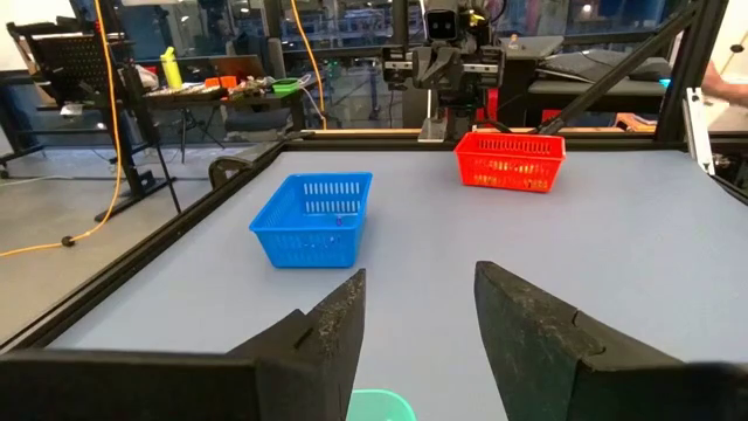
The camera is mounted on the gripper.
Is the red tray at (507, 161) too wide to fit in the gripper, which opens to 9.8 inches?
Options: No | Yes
No
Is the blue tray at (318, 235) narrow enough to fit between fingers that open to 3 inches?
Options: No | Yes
No
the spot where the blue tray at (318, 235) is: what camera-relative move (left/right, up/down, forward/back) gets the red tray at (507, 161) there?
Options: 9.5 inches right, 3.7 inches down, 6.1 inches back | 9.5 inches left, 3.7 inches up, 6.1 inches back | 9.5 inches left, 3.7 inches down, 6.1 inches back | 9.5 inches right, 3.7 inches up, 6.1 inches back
9.5 inches left, 3.7 inches down, 6.1 inches back
